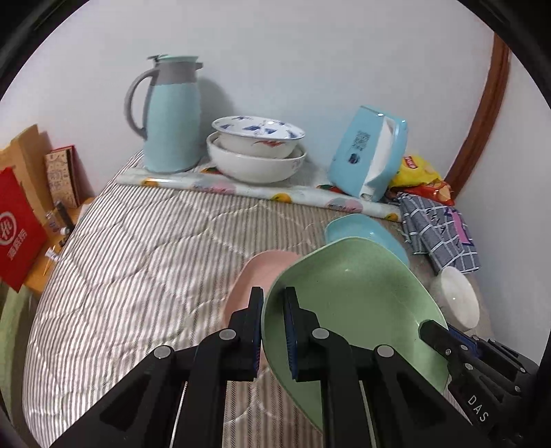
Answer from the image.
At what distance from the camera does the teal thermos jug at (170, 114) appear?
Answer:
About 298 mm
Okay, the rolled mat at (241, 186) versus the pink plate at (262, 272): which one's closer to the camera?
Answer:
The pink plate
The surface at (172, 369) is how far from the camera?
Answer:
About 61 mm
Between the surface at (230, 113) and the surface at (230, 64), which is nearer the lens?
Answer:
The surface at (230, 64)
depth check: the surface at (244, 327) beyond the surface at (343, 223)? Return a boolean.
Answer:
False
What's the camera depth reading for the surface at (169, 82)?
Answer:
About 258 mm
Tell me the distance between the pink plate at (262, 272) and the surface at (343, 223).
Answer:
About 172 mm
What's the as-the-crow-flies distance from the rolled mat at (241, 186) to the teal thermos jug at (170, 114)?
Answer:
About 193 mm
